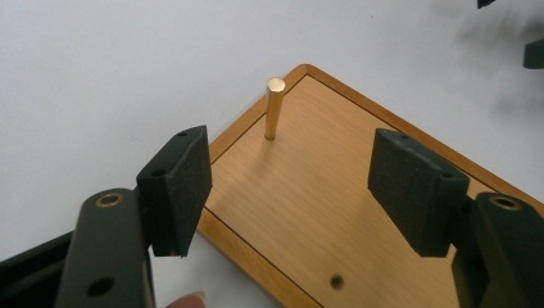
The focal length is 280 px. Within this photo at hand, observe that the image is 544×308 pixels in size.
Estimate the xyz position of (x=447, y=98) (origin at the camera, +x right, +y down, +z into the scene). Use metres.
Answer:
(0.128, -0.040, 0.201)

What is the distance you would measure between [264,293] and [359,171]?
0.249 ft

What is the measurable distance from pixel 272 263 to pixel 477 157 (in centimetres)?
15.1

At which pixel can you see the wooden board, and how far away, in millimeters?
(334, 212), 134 millimeters

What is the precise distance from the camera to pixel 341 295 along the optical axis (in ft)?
0.381

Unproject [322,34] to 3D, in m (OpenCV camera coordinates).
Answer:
(0.042, -0.097, 0.226)

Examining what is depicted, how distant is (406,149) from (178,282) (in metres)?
0.112

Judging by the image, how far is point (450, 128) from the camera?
0.187 m

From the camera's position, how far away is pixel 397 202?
3.52 inches

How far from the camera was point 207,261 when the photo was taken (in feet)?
0.436

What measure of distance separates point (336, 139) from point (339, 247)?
2.28 inches

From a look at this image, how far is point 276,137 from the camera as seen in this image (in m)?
0.152

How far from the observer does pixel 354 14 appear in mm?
243

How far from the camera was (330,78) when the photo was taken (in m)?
0.173

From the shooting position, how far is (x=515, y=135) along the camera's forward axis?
0.189 meters

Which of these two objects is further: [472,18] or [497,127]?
[472,18]

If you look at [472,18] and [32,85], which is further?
[472,18]

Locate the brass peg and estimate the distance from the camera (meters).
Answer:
[276, 108], 0.128 meters
